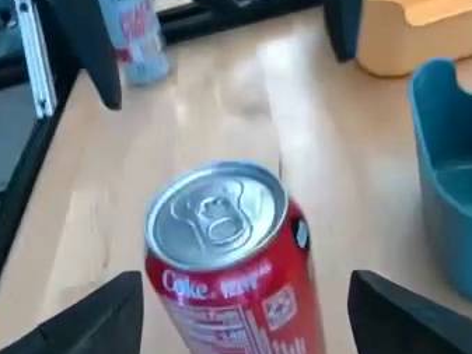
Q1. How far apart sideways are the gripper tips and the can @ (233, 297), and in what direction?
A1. Left: 4 mm.

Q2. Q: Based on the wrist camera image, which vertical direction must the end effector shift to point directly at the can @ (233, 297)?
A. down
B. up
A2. A. down

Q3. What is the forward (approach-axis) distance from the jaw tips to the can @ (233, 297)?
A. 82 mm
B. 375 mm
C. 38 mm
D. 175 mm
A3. C. 38 mm

